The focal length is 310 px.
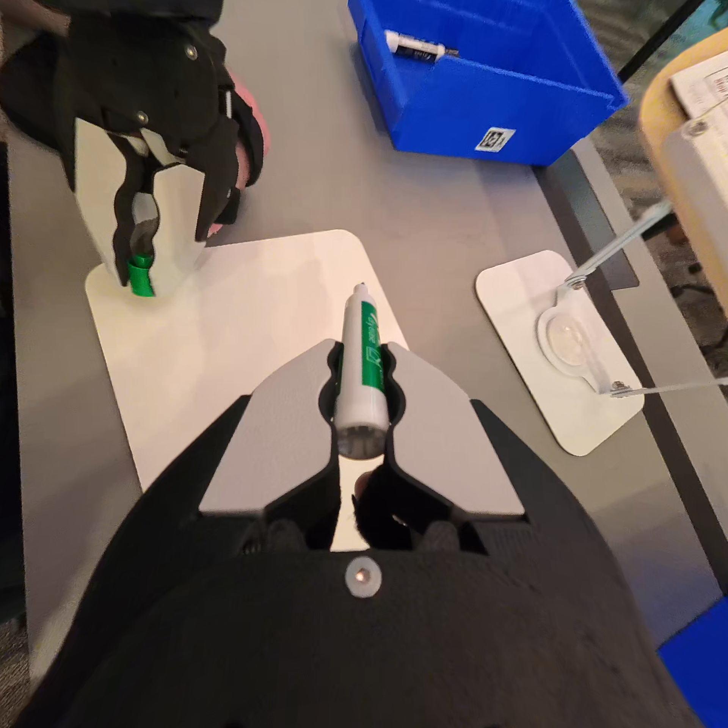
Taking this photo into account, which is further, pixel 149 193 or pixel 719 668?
pixel 719 668

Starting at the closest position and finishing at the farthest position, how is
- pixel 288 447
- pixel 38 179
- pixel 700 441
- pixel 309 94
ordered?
1. pixel 288 447
2. pixel 38 179
3. pixel 309 94
4. pixel 700 441

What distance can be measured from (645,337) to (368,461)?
43.4cm

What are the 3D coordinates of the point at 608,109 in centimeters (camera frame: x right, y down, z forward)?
(29.8, -31.0, 37.2)

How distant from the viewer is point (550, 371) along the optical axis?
34.1 cm

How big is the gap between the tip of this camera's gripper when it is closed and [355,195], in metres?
0.254

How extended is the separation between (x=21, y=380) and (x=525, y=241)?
506 mm

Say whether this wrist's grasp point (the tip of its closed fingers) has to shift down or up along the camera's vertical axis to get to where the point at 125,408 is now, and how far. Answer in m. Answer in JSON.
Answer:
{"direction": "down", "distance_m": 0.039}

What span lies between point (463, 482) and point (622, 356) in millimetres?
439

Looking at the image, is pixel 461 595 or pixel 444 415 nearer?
pixel 461 595

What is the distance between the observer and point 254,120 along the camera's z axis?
20.9cm

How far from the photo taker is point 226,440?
7.8 cm

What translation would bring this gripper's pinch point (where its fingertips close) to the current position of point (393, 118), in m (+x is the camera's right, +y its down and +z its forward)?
(0.033, -0.259, 0.187)

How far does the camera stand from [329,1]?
0.413 metres

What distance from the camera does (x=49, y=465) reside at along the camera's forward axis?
189 mm

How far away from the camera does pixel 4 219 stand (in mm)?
261

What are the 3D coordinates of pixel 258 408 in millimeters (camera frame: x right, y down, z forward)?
(-31, 13, 89)

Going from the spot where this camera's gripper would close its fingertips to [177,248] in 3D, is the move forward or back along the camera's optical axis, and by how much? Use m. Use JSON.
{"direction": "forward", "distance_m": 0.053}

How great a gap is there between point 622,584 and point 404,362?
0.252 feet

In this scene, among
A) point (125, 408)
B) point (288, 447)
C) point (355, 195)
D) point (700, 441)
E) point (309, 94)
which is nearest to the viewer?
point (288, 447)

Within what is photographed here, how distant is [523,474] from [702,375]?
22.62 inches

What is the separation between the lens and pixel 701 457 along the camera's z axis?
0.384m

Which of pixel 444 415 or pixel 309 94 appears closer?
pixel 444 415

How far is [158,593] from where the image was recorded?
0.050 metres

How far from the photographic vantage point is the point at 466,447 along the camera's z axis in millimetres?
78

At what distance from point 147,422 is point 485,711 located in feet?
0.781

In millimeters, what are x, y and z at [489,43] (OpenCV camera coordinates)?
(184, -470, 449)
